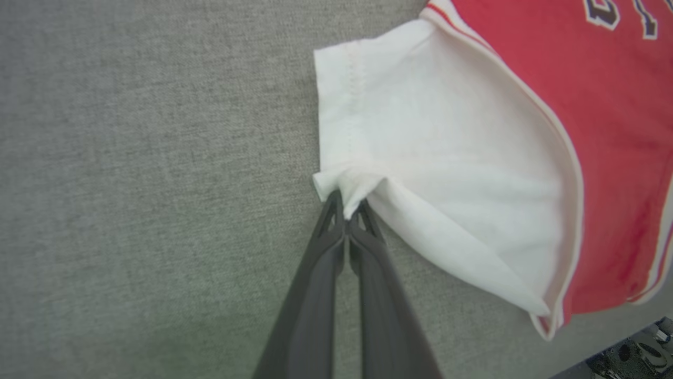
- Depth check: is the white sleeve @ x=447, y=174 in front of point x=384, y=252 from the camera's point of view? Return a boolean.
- False
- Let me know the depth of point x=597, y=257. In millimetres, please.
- Roughly 122 millimetres
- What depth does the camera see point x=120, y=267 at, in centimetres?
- Roughly 9.1 centimetres
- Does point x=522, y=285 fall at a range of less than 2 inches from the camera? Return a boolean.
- False
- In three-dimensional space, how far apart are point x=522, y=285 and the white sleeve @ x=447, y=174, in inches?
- Roughly 2.3 inches
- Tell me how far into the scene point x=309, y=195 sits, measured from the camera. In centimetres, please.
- Roughly 10.4 centimetres
